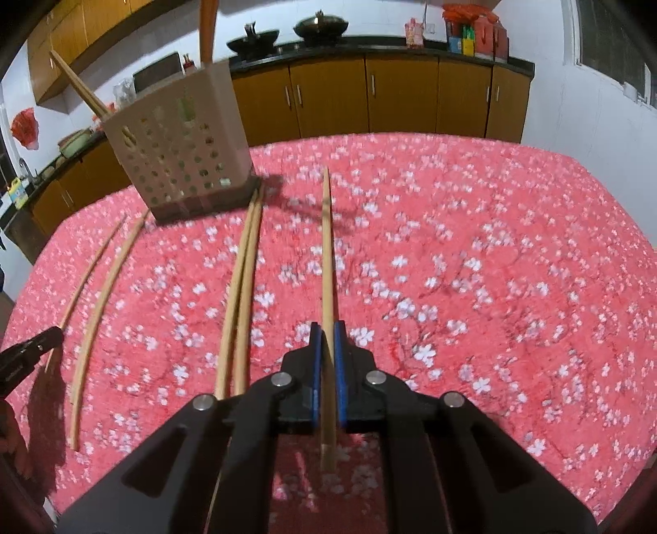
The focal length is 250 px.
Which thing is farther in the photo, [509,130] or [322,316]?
[509,130]

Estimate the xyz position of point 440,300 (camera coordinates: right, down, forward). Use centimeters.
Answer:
(7.0, 2.0, 14.5)

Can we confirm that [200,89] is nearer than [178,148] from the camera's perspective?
Yes

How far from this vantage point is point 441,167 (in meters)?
0.26

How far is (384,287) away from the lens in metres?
0.16

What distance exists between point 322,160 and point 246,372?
0.24m

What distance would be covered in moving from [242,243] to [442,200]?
0.18 m

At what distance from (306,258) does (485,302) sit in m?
0.13

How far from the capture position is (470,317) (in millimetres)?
134

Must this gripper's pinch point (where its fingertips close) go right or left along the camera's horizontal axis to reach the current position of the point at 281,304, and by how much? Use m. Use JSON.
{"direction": "left", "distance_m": 0.030}

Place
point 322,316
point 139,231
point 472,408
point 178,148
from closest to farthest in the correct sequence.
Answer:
point 472,408, point 322,316, point 178,148, point 139,231

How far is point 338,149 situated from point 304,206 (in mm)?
129

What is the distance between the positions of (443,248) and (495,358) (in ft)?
0.29

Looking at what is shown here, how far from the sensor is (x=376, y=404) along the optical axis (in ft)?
0.23

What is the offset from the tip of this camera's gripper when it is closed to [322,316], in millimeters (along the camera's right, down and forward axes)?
(-4, -9, 10)

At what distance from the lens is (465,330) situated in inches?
5.09

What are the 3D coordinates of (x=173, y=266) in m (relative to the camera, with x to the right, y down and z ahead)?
(-0.133, -0.002, 0.191)

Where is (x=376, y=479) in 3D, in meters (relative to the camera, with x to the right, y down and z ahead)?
(0.023, 0.099, 0.086)

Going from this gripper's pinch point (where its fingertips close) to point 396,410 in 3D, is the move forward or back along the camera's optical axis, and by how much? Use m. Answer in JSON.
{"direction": "back", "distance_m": 0.065}

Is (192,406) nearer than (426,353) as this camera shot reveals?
Yes

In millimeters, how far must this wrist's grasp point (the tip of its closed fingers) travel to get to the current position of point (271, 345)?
36

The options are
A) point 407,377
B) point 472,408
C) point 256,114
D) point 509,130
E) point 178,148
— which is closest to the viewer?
point 472,408

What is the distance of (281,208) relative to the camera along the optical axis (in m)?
0.23

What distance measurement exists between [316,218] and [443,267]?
109 millimetres

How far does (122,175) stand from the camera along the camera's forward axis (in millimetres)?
1159

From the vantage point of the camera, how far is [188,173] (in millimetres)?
200

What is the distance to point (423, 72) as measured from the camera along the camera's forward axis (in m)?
0.97
